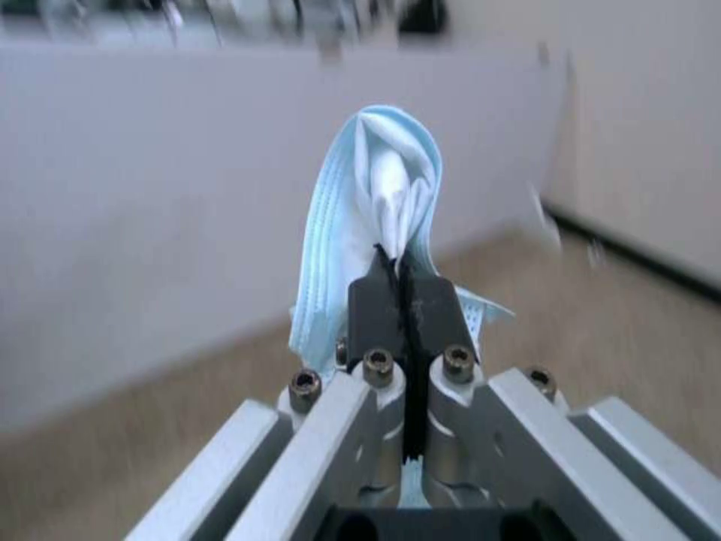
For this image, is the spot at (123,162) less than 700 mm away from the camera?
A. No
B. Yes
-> B. Yes
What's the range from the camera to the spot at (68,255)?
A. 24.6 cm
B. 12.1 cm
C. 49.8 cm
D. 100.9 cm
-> C. 49.8 cm
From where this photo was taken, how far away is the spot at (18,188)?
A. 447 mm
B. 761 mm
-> A. 447 mm
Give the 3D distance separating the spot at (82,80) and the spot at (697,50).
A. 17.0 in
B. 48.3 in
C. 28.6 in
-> B. 48.3 in
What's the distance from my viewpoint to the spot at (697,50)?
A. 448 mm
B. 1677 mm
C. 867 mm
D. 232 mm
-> C. 867 mm
